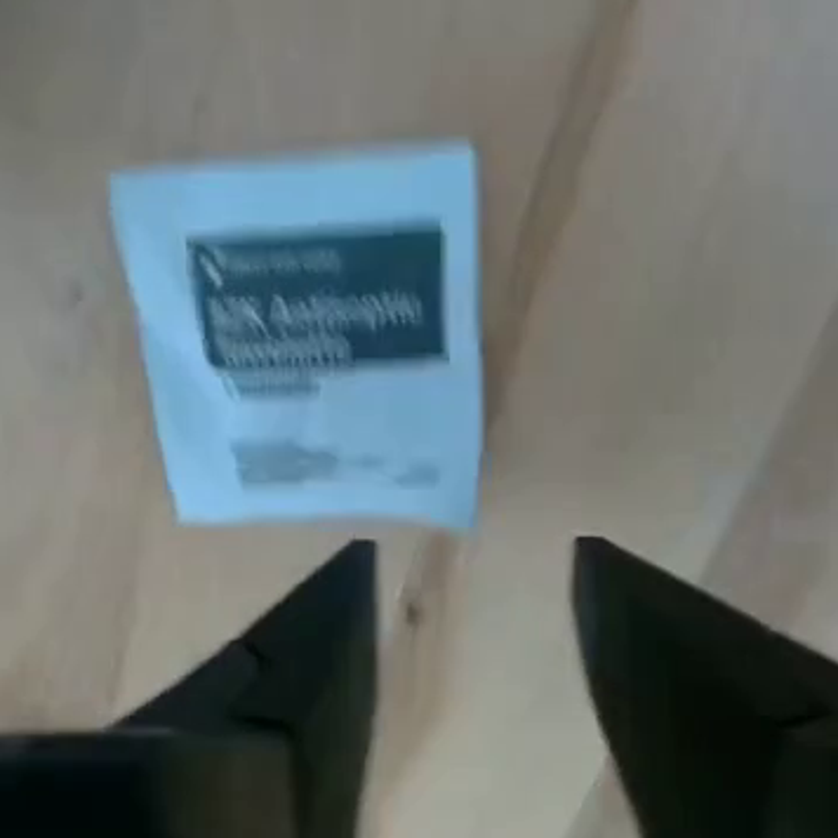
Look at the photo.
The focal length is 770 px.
end effector line-up move for the thin white packet at (295,257): left by 3 cm, up by 4 cm
the thin white packet at (295,257) distance from viewpoint: 11 cm
